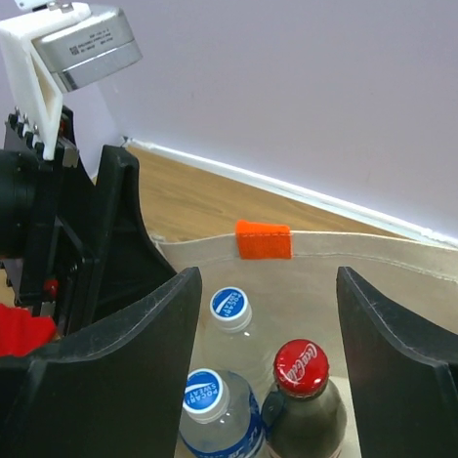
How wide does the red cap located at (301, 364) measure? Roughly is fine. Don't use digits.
twenty-six millimetres
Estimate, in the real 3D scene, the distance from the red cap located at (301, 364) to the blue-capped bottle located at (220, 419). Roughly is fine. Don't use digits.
one hundred four millimetres
